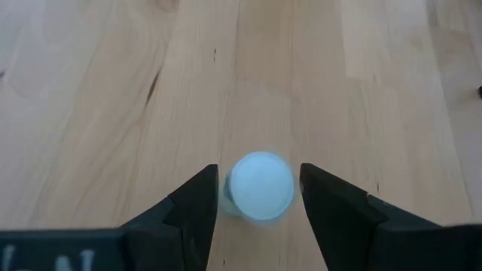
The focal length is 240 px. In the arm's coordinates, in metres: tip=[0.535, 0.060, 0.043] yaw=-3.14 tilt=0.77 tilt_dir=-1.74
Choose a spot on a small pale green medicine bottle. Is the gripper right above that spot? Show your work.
Small pale green medicine bottle: at (260, 186)
Going straight down, the gripper lands at: (263, 174)
Error right in the picture: about -0.006 m
Error up in the picture: about -0.008 m
Picture right, in the arm's axes = (cos(yaw), sin(yaw)) = (cos(-3.14), sin(-3.14)) = (-1.000, -0.002)
Picture up, in the arm's axes = (-sin(yaw), cos(yaw)) = (0.002, -1.000)
Move = error right * picture right + error up * picture up = -0.006 * (-1.000, -0.002) + (-0.008) * (0.002, -1.000) = (0.006, 0.008) m
Target = tip + move = (0.535, 0.060) + (0.006, 0.008) = (0.541, 0.068) m
Distance to move = sqrt(0.006^2 + 0.008^2) = 0.010 m
Lined up (within 0.02 m)? 0.010 < 0.02, so yes
